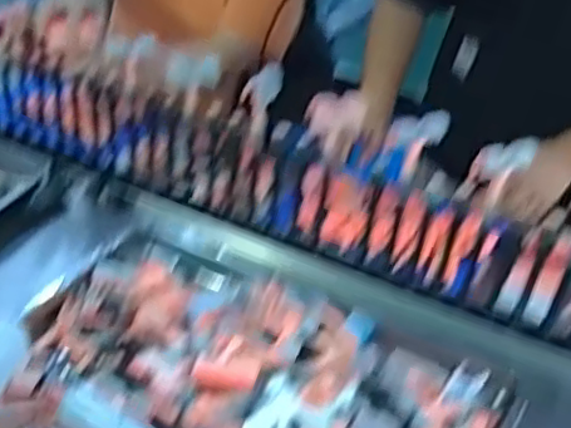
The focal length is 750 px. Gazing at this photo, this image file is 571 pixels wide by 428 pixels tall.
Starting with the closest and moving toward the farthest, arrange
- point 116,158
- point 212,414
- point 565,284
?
point 212,414
point 565,284
point 116,158

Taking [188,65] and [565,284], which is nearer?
[565,284]

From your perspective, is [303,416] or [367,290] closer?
[303,416]

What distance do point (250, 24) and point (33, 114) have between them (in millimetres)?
431

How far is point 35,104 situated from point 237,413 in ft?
2.44

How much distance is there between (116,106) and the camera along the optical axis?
3.983 feet

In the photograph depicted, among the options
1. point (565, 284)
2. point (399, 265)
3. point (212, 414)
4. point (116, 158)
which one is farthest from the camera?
point (116, 158)

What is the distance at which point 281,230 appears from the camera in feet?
3.84

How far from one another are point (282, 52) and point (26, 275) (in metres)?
0.64

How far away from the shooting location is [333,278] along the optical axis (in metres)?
1.15

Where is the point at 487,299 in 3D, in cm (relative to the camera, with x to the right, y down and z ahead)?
(28.2, 12.0, 105.6)

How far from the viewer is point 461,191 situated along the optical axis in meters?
0.97

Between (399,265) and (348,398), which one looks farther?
(399,265)

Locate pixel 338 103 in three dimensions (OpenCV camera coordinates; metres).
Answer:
(0.070, -0.148, 1.035)

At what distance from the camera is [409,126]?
986 mm

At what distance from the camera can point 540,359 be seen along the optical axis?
1033mm

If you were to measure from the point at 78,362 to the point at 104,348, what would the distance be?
0.04 m

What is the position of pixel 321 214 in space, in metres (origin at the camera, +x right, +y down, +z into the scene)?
(0.054, 0.001, 1.133)

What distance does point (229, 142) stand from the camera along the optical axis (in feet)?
3.80

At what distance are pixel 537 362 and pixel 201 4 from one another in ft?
3.14

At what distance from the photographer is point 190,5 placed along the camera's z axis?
1531mm

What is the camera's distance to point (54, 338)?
91.1 cm

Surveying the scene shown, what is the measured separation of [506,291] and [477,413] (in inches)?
9.10
